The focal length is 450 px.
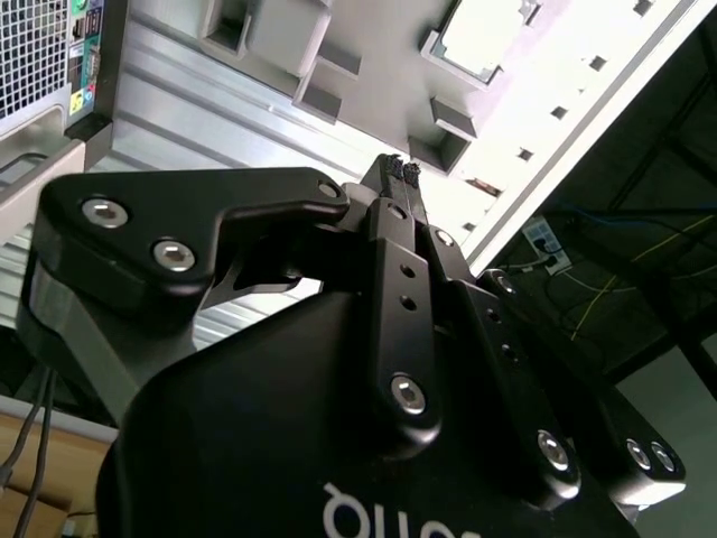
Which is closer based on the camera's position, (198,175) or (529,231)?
(198,175)

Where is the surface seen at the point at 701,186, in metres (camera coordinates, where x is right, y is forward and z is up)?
(0.954, 1.210, 0.223)

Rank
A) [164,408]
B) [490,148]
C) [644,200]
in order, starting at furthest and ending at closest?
1. [644,200]
2. [490,148]
3. [164,408]

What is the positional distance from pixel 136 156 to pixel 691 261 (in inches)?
63.82

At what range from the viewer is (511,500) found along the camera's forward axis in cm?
7.2

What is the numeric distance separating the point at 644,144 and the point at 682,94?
0.453 ft

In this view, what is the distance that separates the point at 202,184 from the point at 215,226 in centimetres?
1.4

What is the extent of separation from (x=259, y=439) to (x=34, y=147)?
328mm

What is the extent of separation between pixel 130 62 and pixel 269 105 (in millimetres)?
107

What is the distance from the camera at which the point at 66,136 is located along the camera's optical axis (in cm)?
30.8

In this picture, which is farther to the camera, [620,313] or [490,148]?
[620,313]

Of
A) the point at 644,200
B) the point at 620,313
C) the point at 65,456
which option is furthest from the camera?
the point at 620,313

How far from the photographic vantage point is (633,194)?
1.243m

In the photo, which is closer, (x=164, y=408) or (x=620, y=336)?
(x=164, y=408)

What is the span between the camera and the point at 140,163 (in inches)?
15.03

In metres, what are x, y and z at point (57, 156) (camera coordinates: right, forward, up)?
(-0.198, 0.292, 0.074)

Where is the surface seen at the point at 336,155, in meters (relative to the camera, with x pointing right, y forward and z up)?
(-0.016, 0.370, 0.093)

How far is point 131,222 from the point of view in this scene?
7.6 centimetres

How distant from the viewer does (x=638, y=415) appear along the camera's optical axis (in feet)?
0.337

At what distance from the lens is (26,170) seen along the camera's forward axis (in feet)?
0.954

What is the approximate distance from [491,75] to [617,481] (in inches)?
11.18

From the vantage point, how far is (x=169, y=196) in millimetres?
86

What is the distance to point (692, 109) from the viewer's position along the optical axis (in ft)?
3.636
